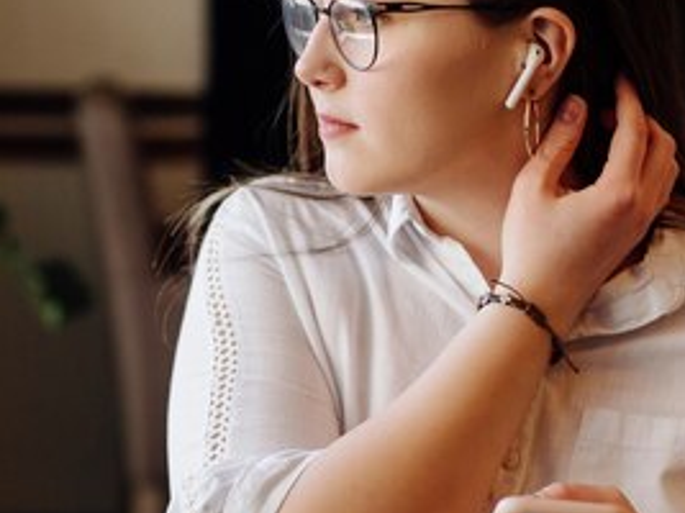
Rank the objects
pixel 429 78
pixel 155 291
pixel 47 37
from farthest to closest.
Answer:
pixel 47 37, pixel 155 291, pixel 429 78

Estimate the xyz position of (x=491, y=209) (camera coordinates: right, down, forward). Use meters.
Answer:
(0.11, -0.04, 1.72)

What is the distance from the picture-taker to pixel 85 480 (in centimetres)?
450

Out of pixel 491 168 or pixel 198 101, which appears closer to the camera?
pixel 491 168

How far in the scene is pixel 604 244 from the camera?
1.62 meters

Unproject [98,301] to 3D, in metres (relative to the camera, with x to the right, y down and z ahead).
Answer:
(-0.46, 0.09, 4.37)

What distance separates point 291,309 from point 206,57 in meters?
2.72

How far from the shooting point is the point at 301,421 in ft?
5.33

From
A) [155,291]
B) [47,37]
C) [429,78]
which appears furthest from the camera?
[47,37]

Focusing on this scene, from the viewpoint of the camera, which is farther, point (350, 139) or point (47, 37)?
point (47, 37)

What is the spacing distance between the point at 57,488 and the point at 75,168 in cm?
64

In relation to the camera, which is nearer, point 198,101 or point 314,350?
point 314,350

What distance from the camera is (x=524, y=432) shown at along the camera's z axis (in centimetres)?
162

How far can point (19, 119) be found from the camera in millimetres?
4341

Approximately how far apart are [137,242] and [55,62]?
798 millimetres

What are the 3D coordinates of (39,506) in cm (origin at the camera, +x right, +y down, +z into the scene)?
(-59, 49, 450)

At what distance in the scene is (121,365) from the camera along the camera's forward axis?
3.75 meters

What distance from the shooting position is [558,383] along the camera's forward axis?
5.37 ft

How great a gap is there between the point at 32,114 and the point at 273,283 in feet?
8.94

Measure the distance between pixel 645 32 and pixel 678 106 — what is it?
65mm

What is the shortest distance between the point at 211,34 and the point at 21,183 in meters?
0.45

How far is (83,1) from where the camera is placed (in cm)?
432

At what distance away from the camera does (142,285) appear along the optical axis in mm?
3655
